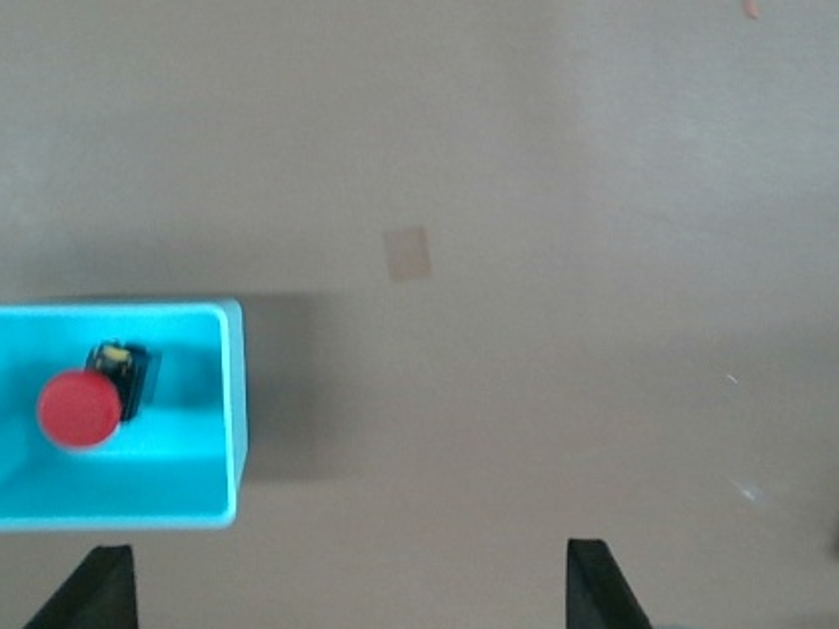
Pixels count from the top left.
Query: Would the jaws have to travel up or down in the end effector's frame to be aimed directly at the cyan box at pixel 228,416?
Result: Move down.
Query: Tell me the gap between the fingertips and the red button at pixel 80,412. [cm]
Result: Approximately 23.8 centimetres.
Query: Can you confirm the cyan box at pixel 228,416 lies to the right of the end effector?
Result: No
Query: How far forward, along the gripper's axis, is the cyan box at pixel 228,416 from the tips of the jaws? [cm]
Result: Still 20.4 centimetres.
